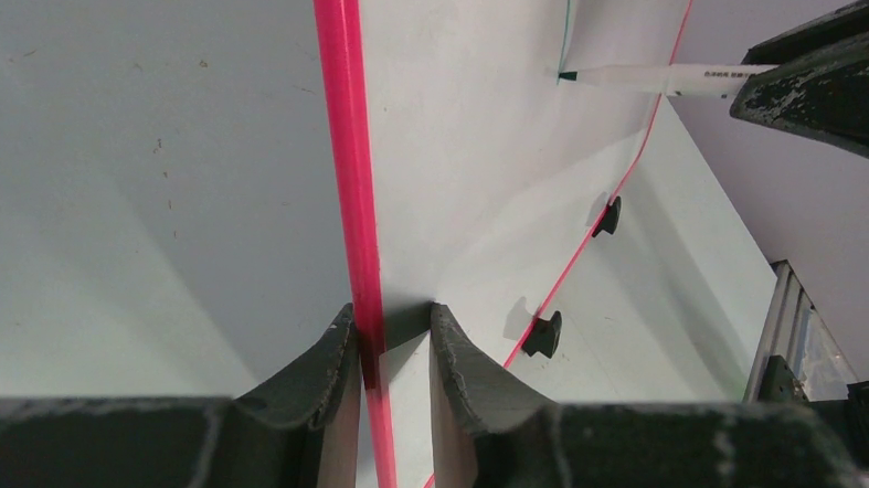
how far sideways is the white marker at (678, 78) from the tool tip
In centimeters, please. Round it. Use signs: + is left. -9
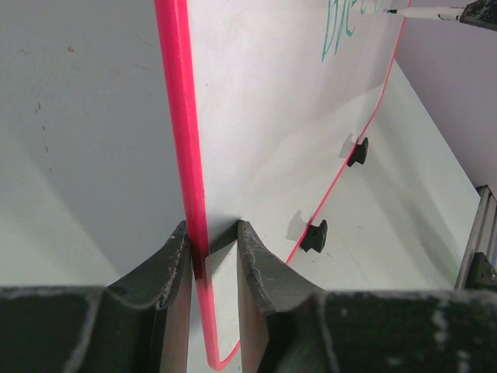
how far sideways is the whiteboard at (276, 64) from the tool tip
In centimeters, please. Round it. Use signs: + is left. -2
